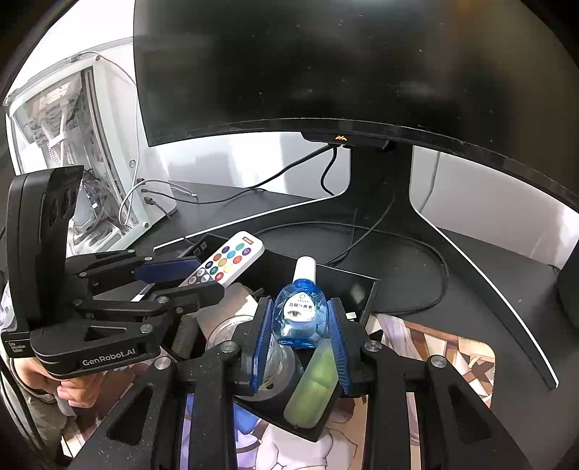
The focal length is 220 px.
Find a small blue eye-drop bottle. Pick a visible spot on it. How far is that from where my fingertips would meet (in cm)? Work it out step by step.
Where the fingertips would meet: at (301, 311), depth ≈ 12.9 cm
Small blue eye-drop bottle: at (300, 307), depth ≈ 11.2 cm
Forward = object depth - fingertip depth = 11.2 - 12.9 = -1.7 cm
Right of the fingertips ≈ -0.1 cm
Down from the fingertips ≈ -0.7 cm
Total distance = √(forward² + right² + down²) = √((-1.7)² + (-0.1)² + (-0.7)²) = 1.8 cm
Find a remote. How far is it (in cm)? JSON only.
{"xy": [236, 255], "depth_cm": 17.5}
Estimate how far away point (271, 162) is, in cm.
58.5
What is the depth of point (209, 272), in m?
0.173
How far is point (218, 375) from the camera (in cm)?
6.2
